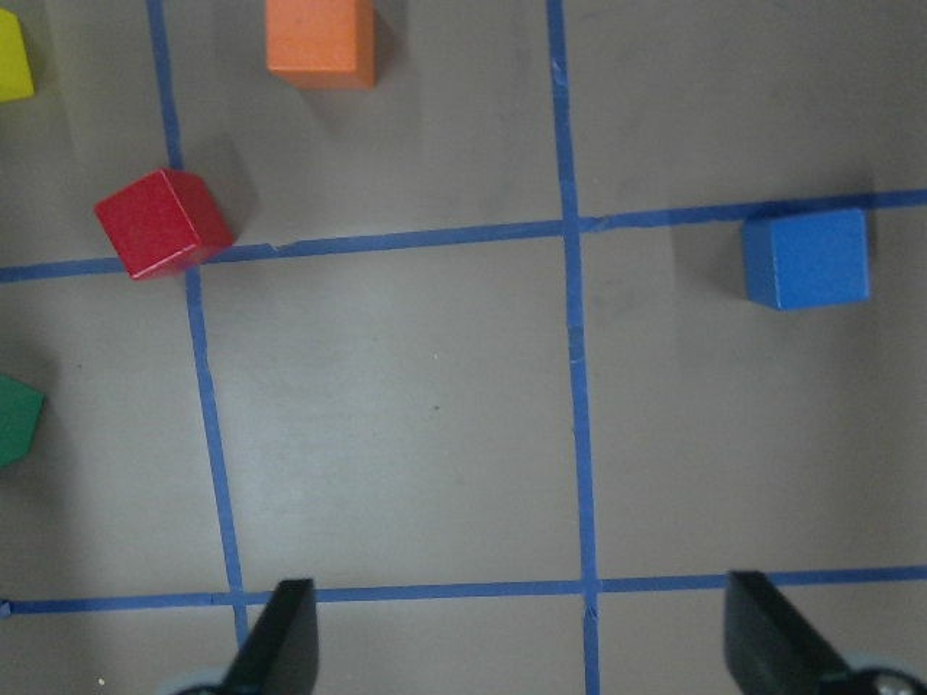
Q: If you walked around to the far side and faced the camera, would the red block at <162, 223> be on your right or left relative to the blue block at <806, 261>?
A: Right
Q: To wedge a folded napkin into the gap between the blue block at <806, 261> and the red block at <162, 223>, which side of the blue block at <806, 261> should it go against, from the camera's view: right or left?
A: Left
